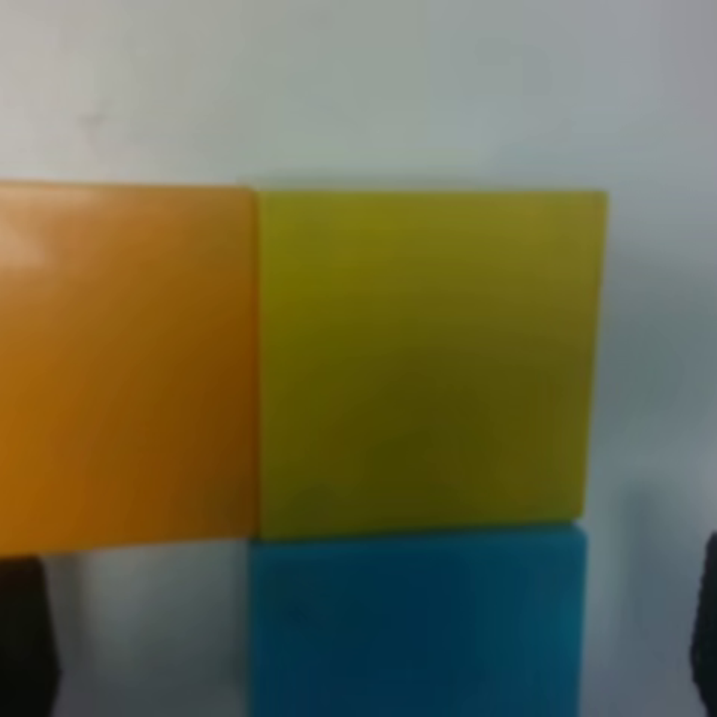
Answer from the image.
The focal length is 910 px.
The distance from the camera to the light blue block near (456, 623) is 11 centimetres.
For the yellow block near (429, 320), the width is 4 centimetres.
